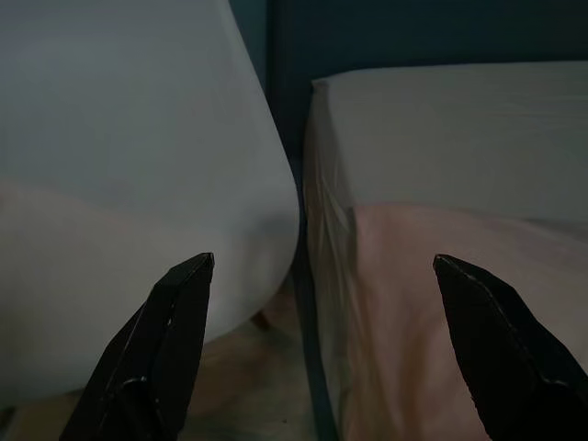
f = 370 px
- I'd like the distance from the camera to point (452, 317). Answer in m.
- 0.103m
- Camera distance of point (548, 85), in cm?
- 79.3cm
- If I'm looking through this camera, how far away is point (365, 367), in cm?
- 33.0cm
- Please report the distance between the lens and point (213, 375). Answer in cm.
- 78.0cm
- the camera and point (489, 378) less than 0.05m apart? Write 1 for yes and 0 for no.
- 0
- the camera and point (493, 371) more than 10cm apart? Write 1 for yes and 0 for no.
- 0
